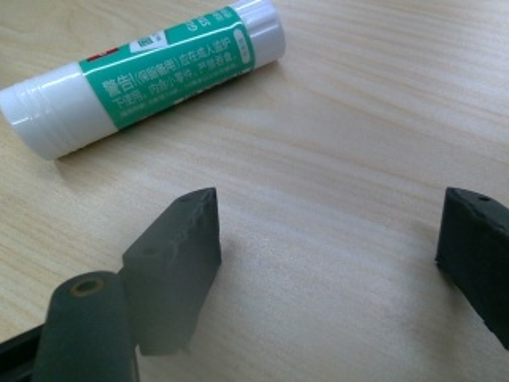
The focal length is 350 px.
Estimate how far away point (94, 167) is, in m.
0.12
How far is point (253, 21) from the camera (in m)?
0.13
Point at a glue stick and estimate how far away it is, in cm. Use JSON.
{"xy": [69, 107], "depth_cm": 11.1}
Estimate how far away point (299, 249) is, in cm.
11.1
